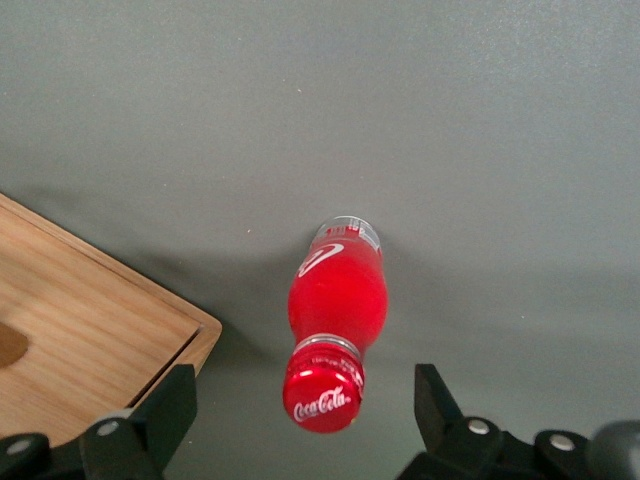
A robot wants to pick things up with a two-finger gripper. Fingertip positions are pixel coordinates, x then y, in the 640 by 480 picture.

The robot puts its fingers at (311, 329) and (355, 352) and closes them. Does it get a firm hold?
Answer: No

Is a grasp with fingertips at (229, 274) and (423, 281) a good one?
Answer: No

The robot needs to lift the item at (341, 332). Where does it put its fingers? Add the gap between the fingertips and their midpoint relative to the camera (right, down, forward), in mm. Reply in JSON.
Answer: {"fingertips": [[284, 318], [381, 362]], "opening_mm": 43, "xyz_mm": [3, 40, 154]}

